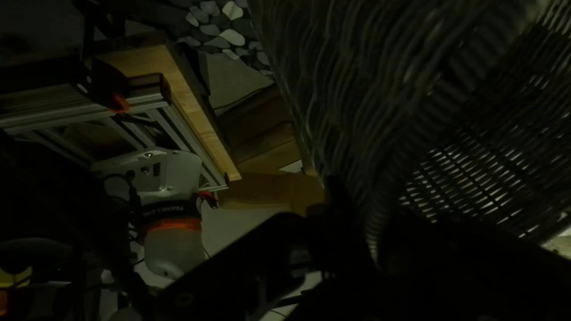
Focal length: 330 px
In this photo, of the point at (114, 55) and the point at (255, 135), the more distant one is the point at (255, 135).
